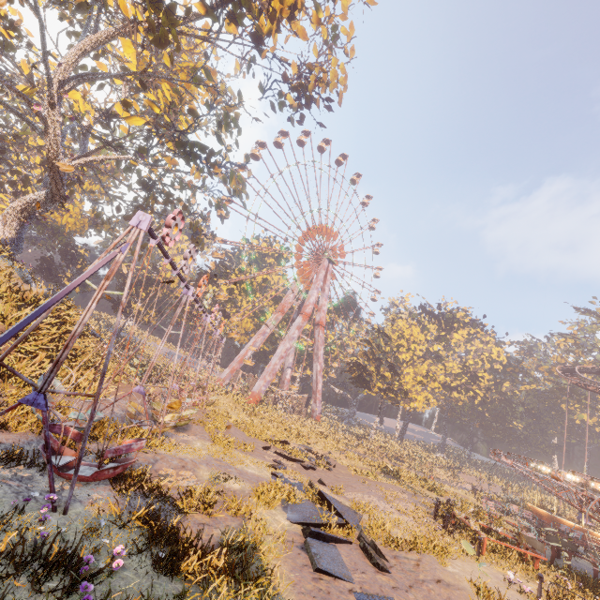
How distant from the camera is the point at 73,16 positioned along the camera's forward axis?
21.7 metres

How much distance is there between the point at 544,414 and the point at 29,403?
269 ft

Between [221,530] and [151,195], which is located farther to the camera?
[151,195]

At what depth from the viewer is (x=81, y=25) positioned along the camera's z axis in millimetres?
22062

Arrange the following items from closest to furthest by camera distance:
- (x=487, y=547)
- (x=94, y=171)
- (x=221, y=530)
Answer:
(x=221, y=530)
(x=487, y=547)
(x=94, y=171)

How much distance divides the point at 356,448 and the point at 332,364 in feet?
70.0

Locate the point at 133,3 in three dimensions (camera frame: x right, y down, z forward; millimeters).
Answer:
(-7874, -14040, 14195)

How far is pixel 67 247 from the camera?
166 feet

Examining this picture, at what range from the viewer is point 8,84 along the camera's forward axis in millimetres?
14617

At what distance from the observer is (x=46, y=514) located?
504 cm

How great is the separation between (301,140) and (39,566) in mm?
54432

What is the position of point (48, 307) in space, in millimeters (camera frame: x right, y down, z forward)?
(-4467, 141, 5324)

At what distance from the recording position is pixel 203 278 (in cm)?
1465

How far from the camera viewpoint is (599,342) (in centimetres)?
5916

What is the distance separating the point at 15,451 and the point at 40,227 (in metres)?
51.8

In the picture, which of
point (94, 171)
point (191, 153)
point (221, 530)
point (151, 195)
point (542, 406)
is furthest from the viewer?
point (542, 406)

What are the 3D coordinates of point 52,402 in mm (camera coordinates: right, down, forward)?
(-8299, 3449, 10078)

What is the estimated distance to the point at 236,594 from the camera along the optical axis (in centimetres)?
507

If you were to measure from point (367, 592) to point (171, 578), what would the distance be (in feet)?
14.5

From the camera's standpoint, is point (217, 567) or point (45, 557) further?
point (217, 567)

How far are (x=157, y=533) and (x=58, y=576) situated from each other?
183 cm

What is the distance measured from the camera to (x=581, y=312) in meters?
58.6
